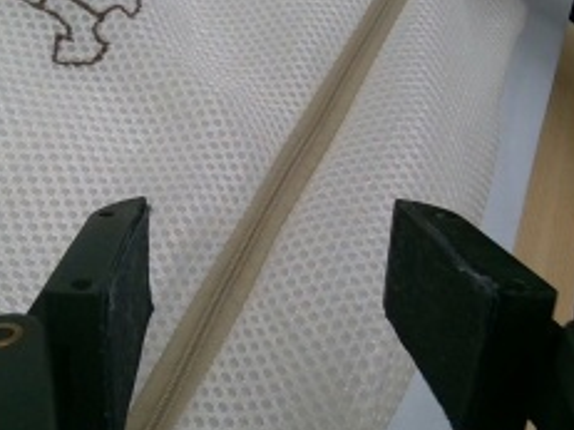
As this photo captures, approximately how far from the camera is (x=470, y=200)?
236mm

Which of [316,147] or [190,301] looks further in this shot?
[316,147]

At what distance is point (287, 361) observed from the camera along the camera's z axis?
155 millimetres

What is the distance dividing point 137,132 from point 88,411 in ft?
0.38

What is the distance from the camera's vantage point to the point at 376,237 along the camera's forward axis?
0.19 metres

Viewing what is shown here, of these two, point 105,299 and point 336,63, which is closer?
point 105,299

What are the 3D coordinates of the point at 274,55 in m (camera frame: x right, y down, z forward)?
(-0.006, -0.062, 0.214)

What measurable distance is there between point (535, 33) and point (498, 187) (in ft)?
0.42

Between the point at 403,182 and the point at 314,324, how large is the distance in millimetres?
69

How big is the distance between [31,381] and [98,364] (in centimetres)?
1.5

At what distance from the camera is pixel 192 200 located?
170mm

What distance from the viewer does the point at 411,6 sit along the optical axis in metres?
0.26

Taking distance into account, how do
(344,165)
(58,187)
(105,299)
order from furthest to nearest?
1. (344,165)
2. (58,187)
3. (105,299)

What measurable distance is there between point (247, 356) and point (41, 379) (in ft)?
0.31

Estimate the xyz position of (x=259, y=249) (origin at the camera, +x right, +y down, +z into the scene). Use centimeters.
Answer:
(-0.9, 1.1, 17.0)

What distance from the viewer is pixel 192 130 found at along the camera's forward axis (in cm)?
18.2

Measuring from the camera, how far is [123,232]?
0.300 ft

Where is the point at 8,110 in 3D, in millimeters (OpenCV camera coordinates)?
(-86, -32, 157)

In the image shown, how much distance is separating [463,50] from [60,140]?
0.20 meters

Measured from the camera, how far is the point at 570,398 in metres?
0.07

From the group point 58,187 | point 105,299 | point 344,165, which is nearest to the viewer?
point 105,299

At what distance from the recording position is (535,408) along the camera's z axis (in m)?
0.08

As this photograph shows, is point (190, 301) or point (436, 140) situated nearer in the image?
point (190, 301)
